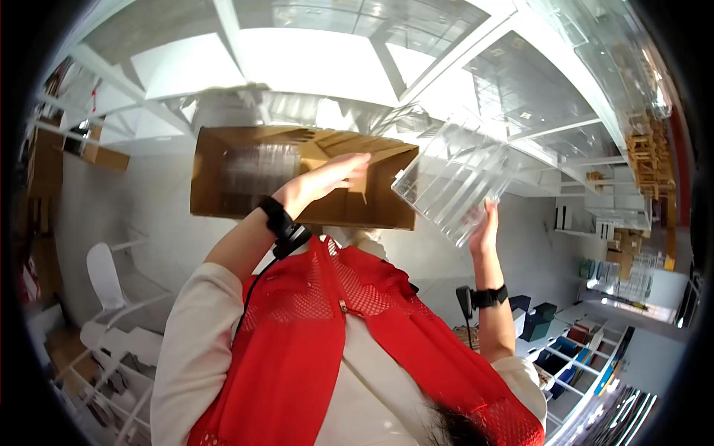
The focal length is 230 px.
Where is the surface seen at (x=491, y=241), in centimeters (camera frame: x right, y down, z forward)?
(24.9, 3.6, 37.9)

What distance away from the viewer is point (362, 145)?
0.902 meters

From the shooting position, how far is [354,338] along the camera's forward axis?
23.4 cm

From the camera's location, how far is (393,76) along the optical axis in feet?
1.741

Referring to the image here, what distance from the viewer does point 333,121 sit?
0.871m

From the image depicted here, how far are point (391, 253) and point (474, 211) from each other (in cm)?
90.7

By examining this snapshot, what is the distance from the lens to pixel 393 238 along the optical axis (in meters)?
1.287

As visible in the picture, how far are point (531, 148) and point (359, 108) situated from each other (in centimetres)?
77.2

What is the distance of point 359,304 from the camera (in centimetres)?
32.5

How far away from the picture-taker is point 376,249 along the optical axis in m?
0.820

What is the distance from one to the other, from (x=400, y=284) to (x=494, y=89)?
2.048 ft

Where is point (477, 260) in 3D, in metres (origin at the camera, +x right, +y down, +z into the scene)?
(0.234, 0.077, 0.407)

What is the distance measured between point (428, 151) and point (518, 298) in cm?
149.9

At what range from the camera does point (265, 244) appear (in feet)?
1.030

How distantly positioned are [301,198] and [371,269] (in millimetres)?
206

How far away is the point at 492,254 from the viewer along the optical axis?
38.0 cm

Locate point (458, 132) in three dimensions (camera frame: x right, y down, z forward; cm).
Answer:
(47.2, -42.9, 96.4)

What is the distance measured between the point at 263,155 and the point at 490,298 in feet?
3.328
